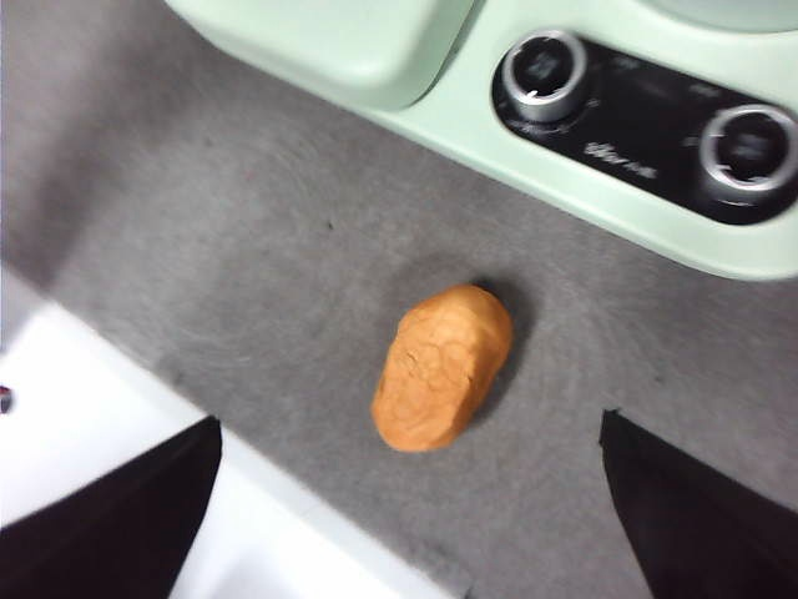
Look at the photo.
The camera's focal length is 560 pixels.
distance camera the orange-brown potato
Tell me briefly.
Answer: Somewhere near 26.6 cm.
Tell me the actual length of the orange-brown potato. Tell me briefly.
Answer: 9.0 cm, roughly.
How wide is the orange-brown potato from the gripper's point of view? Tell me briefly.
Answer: Probably around 5.4 cm.
